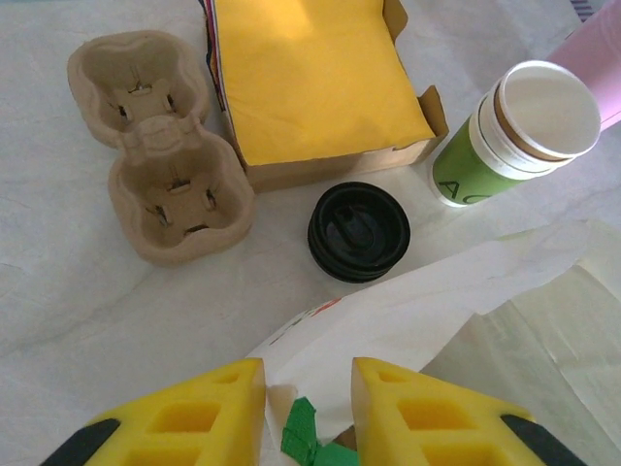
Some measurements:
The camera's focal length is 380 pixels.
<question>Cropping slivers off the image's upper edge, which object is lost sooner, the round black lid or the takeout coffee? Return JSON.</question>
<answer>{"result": "the takeout coffee"}</answer>
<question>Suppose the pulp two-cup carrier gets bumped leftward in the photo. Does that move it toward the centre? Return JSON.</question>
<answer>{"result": "no"}</answer>
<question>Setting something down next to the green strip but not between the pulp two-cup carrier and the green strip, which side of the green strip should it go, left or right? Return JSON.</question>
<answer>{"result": "right"}</answer>
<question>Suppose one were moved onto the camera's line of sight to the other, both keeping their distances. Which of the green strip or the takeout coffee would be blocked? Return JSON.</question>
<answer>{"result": "the takeout coffee"}</answer>
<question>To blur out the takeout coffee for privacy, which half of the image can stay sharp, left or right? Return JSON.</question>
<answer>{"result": "left"}</answer>
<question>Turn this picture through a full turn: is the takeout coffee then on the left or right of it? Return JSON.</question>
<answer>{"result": "right"}</answer>
